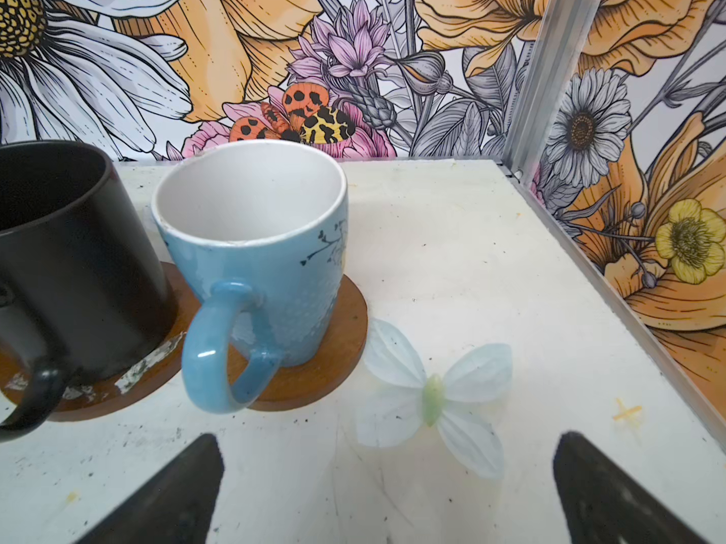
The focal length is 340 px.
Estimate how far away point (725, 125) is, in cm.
25.9
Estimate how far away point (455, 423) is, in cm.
20.3
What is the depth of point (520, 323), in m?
0.260
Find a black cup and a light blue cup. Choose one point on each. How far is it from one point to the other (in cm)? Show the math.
Black cup: pixel (31, 249), depth ≈ 13.7 cm
Light blue cup: pixel (251, 205), depth ≈ 19.2 cm
Gap in the image plane ≈ 7.1 cm
Depth gap = 19.2 - 13.7 = 5.5 cm
Total distance = √(gap in the image plane² + depth gap²) = √(7.1² + 5.5²) = 9.0 cm
